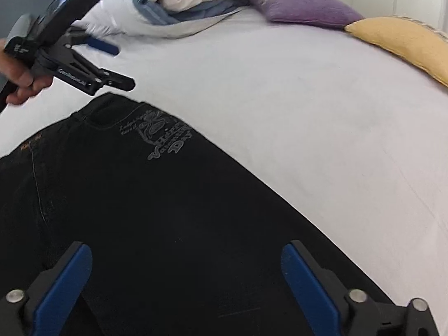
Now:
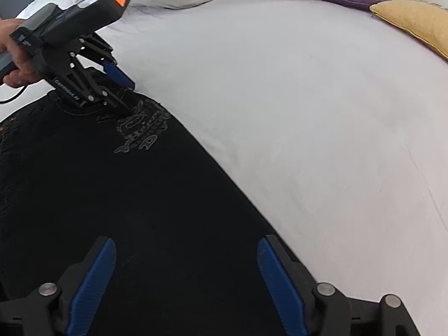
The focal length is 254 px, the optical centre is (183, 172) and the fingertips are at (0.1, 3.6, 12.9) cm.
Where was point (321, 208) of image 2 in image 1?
[317, 191]
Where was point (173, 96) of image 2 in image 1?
[186, 113]
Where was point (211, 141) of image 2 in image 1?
[226, 146]
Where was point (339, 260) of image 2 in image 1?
[335, 227]
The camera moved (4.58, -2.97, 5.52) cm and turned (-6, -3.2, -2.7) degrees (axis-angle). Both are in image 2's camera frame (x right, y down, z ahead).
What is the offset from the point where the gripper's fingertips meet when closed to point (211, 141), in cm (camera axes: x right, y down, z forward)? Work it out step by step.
In image 1: (226, 146)
Lens distortion: small
Corrected for the turn = (226, 146) rotated by (6, 3.2, 2.7) degrees = (243, 121)
Shift in x = 243 - 211 = 32 px
Pixels from centre = 243 - 183 = 60 px
Depth = (focal length · move right - pixels from centre · move ahead) / shift = (254 · 4.58 - 60 · 5.52) / 32 = (1163.32 - 331.2) / 32 = 832.12 / 32 = 26.0 cm
Right of the camera = (x - centre x) · depth / focal length = (211 - 183) · 26.0 / 254 = 2.9 cm
Down from the camera = (y - centre y) · depth / focal length = (141 - 172) · 26.0 / 254 = -3.2 cm
From the fingertips = (right, down, depth) - fingertips = (2.9, -3.2, 26.0) - (0.1, 3.6, 12.9) = (2.8, -6.8, 13.1) cm
If I closed now, would that point be between the fingertips? no
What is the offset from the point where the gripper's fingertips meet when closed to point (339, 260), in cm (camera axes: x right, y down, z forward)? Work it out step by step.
In image 1: (335, 227)
Lens distortion: too large to triangulate
Depth ≈ 16.1 cm
Right of the camera ≈ 12.0 cm
Down from the camera ≈ 6.9 cm
From the fingertips = (right, down, depth) - fingertips = (12.0, 6.9, 16.1) - (0.1, 3.6, 12.9) = (11.9, 3.3, 3.2) cm
If I closed now, would that point be between the fingertips? no
